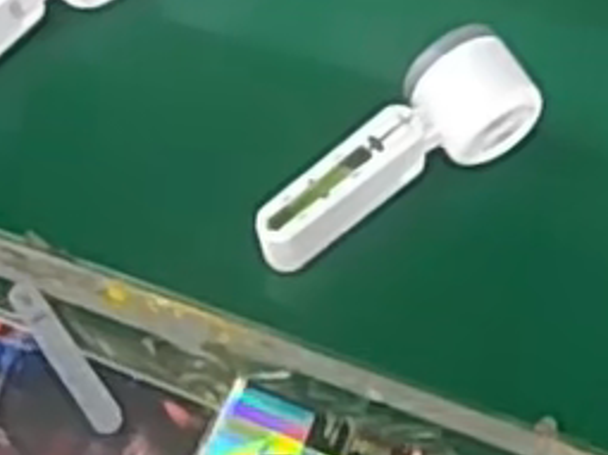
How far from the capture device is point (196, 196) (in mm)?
898

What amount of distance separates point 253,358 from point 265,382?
15mm

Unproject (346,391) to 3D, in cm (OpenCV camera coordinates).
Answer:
(2.1, 8.2, 69.5)

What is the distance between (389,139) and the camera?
73.3 cm

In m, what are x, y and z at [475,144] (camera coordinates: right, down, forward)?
(0.091, -0.044, 0.746)

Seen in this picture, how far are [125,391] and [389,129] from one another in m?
0.19

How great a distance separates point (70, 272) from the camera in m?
0.74

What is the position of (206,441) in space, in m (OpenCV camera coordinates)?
(-0.048, 0.105, 0.684)

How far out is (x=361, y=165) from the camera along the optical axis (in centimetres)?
73.1

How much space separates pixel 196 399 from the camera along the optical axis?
696 millimetres

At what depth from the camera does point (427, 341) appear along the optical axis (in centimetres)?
89.4

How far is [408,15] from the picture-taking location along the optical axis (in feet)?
3.27

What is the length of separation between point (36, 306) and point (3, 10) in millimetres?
181

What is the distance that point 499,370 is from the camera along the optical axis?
92.6cm

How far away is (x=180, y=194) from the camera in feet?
2.92
